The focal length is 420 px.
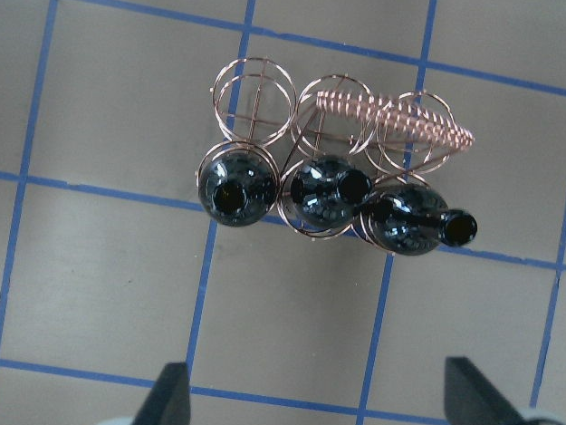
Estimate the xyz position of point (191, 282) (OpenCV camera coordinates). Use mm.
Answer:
(-118, 90, 543)

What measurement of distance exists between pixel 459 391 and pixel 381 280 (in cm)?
43.2

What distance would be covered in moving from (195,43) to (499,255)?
0.491 m

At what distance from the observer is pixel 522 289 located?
0.569 metres

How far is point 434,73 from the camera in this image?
1.806ft

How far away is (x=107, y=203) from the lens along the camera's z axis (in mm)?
533

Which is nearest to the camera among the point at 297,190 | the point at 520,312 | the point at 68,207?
the point at 297,190

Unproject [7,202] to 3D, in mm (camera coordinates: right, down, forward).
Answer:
(-346, -13, 527)

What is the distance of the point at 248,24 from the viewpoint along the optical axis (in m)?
0.535

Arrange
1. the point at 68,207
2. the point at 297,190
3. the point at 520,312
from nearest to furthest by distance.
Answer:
the point at 297,190 < the point at 68,207 < the point at 520,312

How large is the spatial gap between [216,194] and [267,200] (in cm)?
9.5

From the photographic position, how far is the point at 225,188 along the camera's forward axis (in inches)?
11.47

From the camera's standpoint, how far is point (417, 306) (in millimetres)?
560

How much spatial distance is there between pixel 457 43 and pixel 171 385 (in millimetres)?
572

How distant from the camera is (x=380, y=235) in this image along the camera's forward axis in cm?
40.6

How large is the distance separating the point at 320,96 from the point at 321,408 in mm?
462

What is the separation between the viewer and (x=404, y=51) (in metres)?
0.547

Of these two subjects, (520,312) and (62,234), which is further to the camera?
(520,312)

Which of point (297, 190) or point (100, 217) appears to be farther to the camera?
point (100, 217)

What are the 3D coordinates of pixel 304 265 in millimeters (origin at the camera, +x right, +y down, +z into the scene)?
(29, 69, 550)

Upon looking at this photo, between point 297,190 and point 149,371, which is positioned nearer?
point 297,190

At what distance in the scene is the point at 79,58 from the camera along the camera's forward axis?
0.525 m

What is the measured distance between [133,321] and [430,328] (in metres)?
0.392
